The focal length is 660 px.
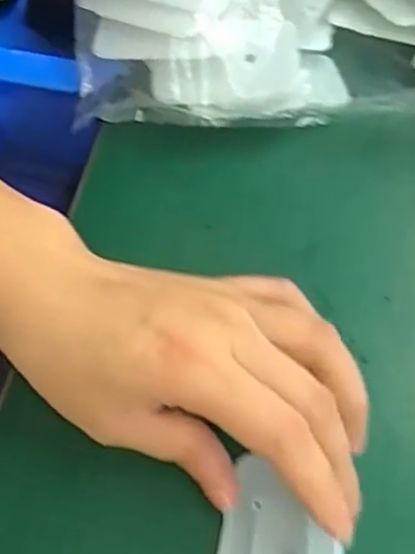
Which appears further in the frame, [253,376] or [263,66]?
[263,66]

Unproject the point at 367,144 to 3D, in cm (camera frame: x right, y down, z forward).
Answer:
(7.6, -6.4, 30.9)

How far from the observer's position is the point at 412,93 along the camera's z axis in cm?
29.4

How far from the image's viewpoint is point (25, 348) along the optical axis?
23.9 centimetres

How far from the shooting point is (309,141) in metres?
0.308

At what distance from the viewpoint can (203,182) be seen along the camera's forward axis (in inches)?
13.12

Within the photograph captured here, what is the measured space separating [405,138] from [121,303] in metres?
0.164

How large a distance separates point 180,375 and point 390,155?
16.3cm

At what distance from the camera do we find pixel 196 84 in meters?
0.297

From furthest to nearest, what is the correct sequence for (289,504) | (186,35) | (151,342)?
(186,35), (289,504), (151,342)

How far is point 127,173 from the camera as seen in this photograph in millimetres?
342

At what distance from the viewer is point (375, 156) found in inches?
12.27

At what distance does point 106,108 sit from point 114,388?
0.150m

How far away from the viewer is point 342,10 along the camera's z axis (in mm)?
319

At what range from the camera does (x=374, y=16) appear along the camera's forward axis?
12.41 inches

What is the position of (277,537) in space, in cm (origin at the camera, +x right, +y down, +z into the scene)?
(2.6, 9.6, 25.2)

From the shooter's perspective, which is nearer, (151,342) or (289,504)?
(151,342)

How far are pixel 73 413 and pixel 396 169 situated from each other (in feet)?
0.613

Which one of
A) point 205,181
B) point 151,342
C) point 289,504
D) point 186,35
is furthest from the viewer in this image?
point 205,181

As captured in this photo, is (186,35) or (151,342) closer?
(151,342)

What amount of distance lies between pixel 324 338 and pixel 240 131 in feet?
0.373

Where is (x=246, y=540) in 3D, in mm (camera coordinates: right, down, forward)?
(14, 97, 252)

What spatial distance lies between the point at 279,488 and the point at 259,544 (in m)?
0.021
